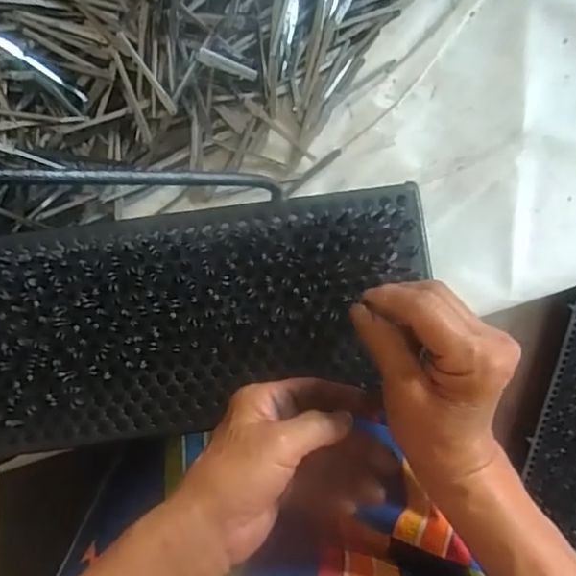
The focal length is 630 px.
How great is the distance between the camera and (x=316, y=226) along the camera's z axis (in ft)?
1.36

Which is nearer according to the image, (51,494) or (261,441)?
(261,441)

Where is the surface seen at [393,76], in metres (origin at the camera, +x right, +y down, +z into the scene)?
(0.080, -0.162, 0.492)

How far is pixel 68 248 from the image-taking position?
404mm

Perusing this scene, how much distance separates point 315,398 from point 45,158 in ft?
0.87

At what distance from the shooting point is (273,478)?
0.33 meters

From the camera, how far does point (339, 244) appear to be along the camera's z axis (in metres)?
0.41

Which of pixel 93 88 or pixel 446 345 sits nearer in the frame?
pixel 446 345

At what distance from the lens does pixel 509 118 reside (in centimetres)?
48.7

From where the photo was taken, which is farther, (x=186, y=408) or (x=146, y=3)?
(x=146, y=3)

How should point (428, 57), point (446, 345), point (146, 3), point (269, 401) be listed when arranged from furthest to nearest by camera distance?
point (428, 57)
point (146, 3)
point (269, 401)
point (446, 345)

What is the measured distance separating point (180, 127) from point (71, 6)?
0.11 meters

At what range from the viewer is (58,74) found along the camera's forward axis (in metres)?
0.45

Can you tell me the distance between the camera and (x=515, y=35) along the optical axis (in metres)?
0.49

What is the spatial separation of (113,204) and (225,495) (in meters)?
0.25

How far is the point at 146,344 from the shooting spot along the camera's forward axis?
0.39m

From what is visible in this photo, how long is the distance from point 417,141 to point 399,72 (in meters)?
0.06

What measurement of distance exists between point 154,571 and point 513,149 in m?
0.39

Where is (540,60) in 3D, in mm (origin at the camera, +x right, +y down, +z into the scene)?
(192, -172, 493)

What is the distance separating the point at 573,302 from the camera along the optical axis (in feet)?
3.19

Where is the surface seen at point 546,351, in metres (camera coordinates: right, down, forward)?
(0.400, 0.101, 0.980)

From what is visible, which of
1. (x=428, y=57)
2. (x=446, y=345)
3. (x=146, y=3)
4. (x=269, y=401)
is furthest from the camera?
(x=428, y=57)

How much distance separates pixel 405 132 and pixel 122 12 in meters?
0.22
